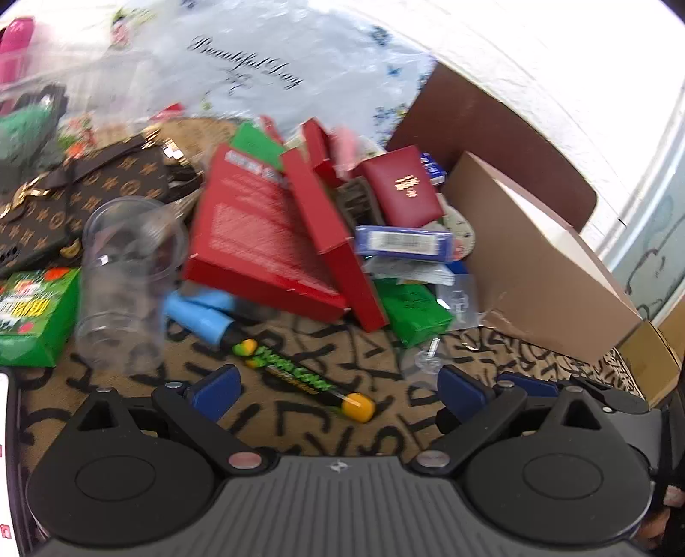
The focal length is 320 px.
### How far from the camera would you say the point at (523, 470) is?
0.05 m, roughly.

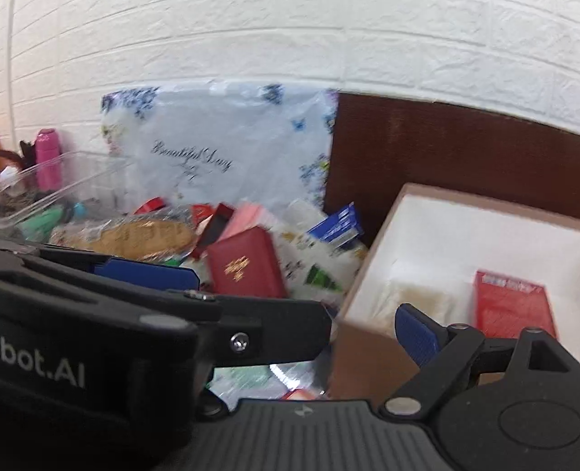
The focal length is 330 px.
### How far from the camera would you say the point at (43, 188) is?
0.60 m, roughly.

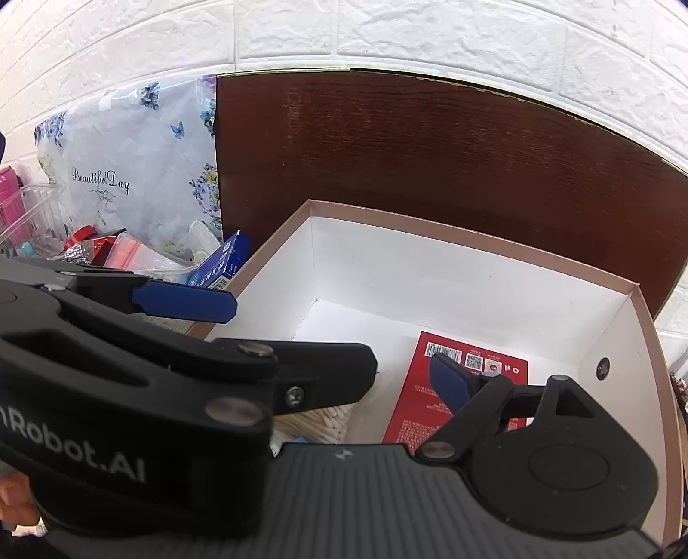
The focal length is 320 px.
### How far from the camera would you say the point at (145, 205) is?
0.35 m, roughly.

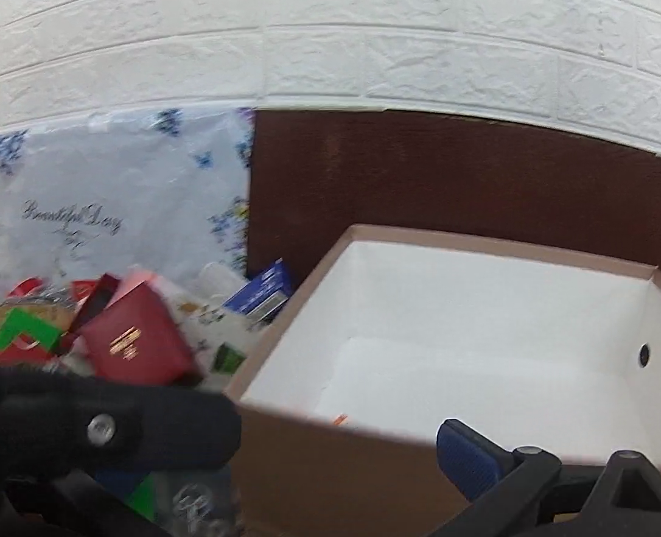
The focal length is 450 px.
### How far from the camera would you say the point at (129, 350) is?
0.30 m, roughly.

